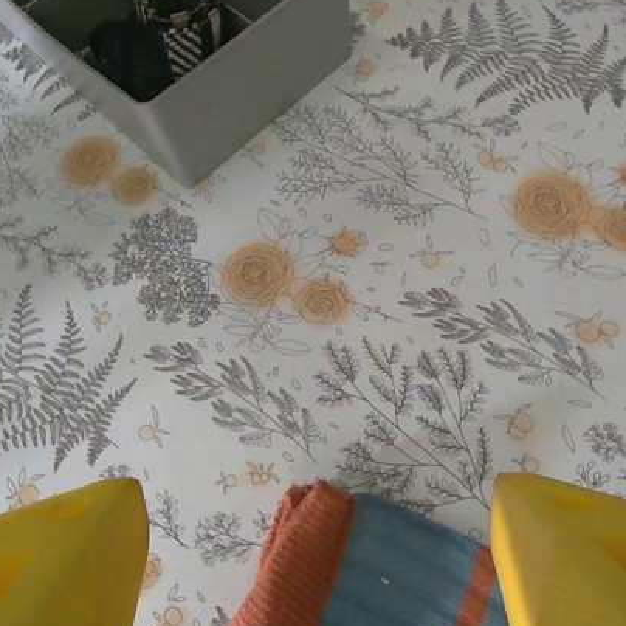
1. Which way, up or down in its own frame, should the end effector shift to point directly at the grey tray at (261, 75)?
up
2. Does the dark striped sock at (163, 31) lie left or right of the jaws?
left
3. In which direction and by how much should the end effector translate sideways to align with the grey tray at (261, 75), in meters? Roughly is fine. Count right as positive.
-0.03
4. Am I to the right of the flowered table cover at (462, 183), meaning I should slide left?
no
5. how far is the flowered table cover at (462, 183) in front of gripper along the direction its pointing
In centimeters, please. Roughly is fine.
28
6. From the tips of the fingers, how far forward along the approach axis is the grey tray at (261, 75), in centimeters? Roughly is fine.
30
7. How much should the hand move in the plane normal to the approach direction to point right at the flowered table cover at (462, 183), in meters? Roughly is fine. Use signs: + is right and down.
[0.09, 0.03]
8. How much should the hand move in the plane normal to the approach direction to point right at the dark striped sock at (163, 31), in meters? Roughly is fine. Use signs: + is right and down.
[-0.07, -0.06]
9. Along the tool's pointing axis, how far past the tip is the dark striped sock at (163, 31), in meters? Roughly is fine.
0.25
